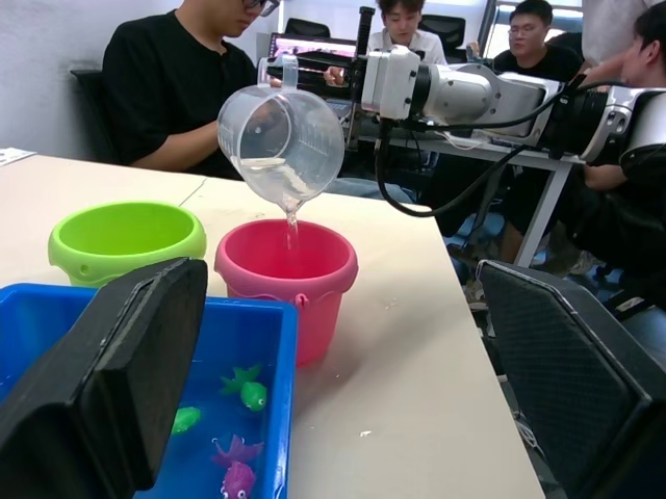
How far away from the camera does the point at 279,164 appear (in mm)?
370

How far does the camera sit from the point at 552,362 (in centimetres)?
7.2

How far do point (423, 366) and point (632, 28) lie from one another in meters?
1.13

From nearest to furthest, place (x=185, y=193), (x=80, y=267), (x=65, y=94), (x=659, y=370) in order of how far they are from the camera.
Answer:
(x=659, y=370)
(x=80, y=267)
(x=185, y=193)
(x=65, y=94)

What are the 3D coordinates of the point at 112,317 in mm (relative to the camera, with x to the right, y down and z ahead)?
(-35, 11, 65)

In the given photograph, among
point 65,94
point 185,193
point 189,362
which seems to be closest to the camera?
point 189,362

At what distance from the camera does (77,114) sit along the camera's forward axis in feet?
3.19

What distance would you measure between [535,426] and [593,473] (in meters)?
0.01

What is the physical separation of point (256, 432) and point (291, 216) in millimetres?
191

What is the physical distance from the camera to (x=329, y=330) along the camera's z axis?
1.123ft

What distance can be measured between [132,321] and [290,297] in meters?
0.24

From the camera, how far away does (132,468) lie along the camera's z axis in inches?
2.56

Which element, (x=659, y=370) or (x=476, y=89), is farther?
(x=476, y=89)

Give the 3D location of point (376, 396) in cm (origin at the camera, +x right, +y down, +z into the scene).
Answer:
(3.7, 12.0, 33.3)

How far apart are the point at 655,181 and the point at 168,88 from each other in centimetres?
91.4

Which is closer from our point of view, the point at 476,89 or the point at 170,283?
the point at 170,283

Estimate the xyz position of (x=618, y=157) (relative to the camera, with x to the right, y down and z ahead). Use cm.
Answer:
(24.7, -7.9, 34.5)

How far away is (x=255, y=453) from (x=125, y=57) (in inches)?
35.86

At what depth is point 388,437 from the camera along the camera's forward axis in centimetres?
30.0

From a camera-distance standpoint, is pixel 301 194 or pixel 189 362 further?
pixel 301 194

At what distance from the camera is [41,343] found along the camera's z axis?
0.29m

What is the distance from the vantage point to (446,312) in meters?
0.45

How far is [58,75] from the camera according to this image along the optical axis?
0.91 meters
